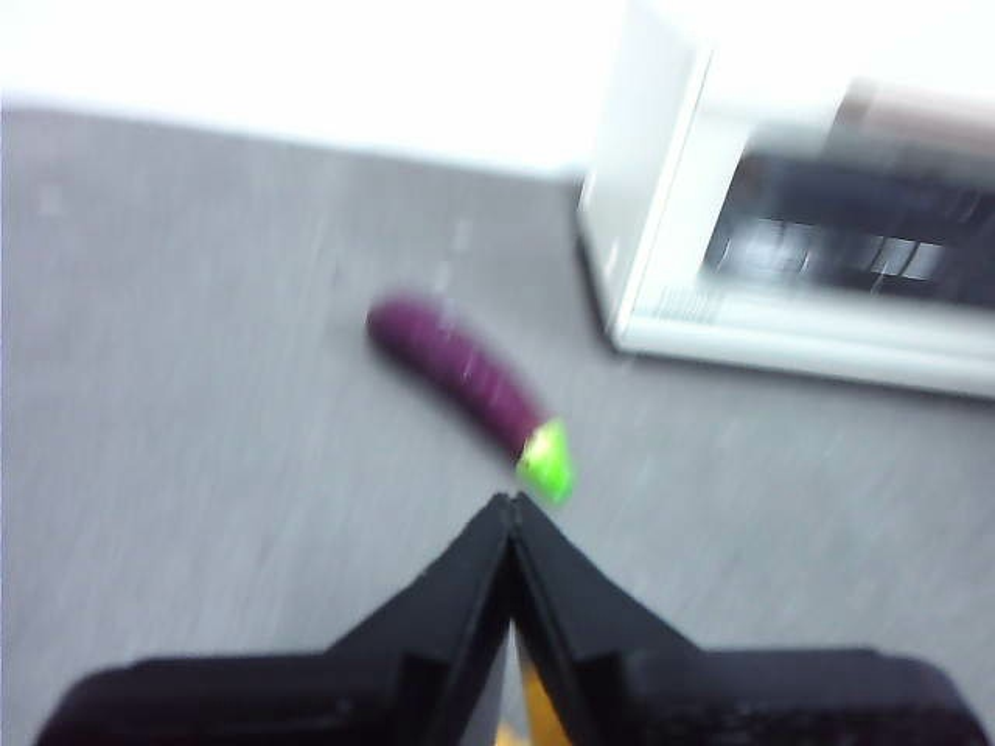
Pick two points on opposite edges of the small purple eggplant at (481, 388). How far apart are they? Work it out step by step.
Real span ≈ 3.5 cm
Endpoints: (461, 411), (504, 363)
Span in the image = √((504 - 461)² + (411 - 363)²) = 64 px
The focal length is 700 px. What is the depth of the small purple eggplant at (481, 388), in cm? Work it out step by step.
Depth = focal length · real span / span in the image = 700 · 3.5 / 64 = 38.3 cm
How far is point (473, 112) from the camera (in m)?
0.711
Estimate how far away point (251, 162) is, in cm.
65.2
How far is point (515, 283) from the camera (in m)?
0.545
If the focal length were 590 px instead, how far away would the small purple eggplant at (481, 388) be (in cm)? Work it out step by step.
Depth = focal length · real span / span in the image = 590 · 3.5 / 64 = 32.3 cm
